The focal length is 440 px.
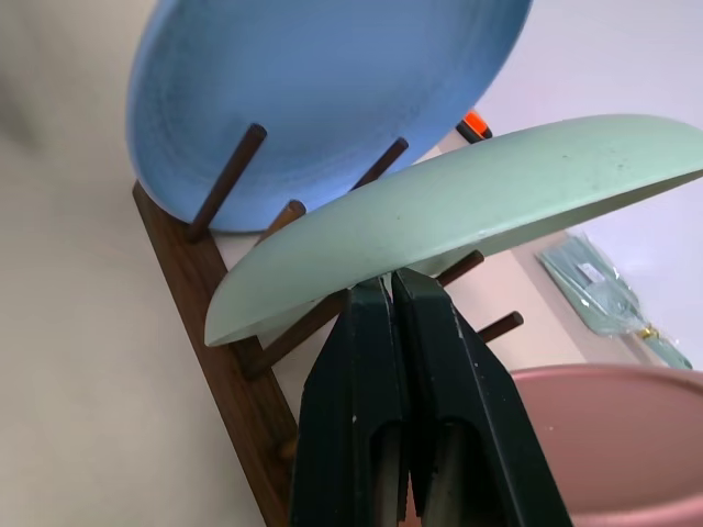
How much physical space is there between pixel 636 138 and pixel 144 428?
196mm

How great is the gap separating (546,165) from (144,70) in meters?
0.12

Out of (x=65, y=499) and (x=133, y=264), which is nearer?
(x=65, y=499)

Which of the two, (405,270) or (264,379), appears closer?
(405,270)

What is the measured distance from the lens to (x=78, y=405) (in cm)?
17.0

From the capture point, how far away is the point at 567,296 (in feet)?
1.61

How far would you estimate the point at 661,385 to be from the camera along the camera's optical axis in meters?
0.19

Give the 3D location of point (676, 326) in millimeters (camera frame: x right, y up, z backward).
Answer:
(419, -81, -545)

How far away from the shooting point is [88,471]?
0.525 feet

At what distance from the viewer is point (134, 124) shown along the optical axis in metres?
0.15

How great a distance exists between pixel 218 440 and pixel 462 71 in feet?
0.74

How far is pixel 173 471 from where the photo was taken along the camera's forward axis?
0.578 feet

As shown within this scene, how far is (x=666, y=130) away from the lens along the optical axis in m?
0.10

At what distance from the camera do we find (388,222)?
0.09 meters

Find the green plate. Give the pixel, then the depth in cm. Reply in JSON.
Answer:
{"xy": [461, 210], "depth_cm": 9.0}

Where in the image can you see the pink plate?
[615, 440]

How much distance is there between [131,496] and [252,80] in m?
0.17

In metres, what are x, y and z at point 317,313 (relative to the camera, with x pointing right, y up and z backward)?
(-0.010, -0.018, -0.151)
